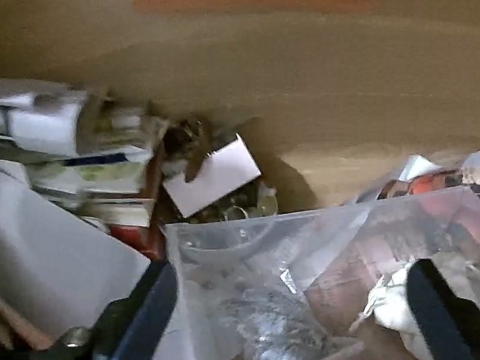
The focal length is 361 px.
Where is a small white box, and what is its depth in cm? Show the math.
Position in the image: (211, 172)
Edges: (173, 202), (251, 155)
Apparent span = √((251 − 173)² + (202 − 155)²) = 91 px
Physical span ≈ 7.2 cm
Distance = focal length × physical span ÷ apparent span = 361 × 7.2 ÷ 91 = 28.6 cm
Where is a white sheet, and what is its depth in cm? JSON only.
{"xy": [29, 248], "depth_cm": 17.3}
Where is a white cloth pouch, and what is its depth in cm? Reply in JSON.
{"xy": [396, 310], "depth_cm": 23.5}
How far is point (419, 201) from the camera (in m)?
0.287
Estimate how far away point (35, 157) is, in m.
0.176
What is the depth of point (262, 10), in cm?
28.0
